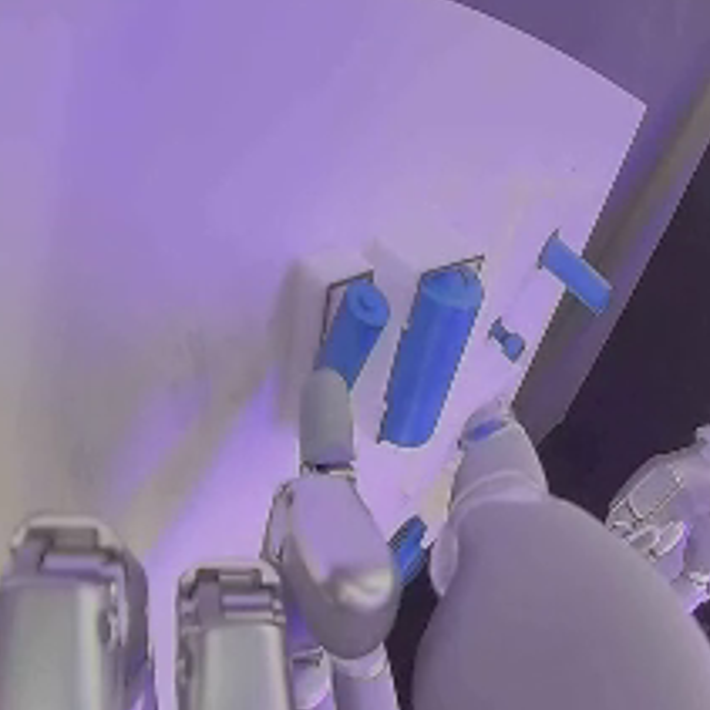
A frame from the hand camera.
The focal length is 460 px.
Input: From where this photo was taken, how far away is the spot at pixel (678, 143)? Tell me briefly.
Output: Depth: 398 millimetres.
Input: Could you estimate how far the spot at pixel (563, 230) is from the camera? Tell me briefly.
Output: Roughly 270 millimetres from the viewpoint.
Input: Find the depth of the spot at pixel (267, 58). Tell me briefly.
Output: 98 millimetres.
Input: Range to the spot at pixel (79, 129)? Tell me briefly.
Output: Around 76 millimetres.
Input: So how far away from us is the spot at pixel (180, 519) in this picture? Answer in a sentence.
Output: That's 143 millimetres.
